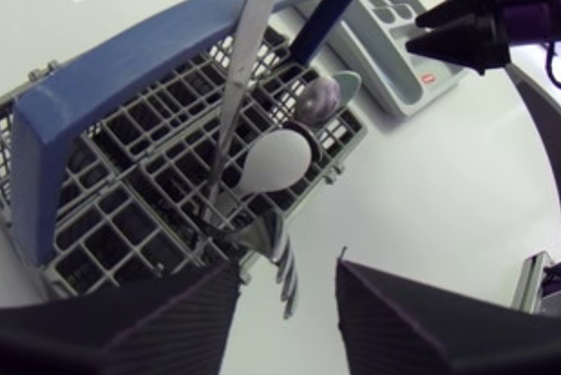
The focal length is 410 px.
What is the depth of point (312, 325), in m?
0.326
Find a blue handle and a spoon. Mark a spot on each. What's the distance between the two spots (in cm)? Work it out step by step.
Blue handle: pixel (123, 80), depth: about 10.1 cm
Spoon: pixel (274, 154), depth: about 19.7 cm
Difference in the image plane: about 4.0 cm
Depth difference = 19.7 - 10.1 = 9.6 cm
Total distance = sqrt(difference in the image plane^2 + depth difference^2) = sqrt(4.0^2 + 9.6^2) = 10.4 cm
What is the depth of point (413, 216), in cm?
45.5
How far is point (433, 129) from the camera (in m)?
0.567
